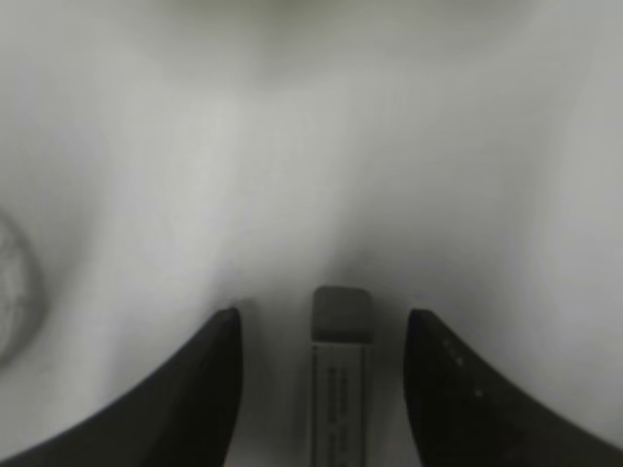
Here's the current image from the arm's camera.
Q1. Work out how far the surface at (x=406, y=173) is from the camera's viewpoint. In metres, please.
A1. 0.124 m.

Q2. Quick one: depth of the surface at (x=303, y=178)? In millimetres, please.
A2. 124 mm.

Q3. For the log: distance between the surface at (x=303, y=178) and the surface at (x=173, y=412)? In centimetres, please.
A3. 6.7 cm.

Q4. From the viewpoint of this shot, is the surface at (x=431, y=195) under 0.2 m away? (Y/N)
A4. Y.

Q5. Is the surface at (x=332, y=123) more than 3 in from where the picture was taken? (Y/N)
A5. Y.

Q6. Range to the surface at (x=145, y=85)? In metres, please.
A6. 0.124 m.

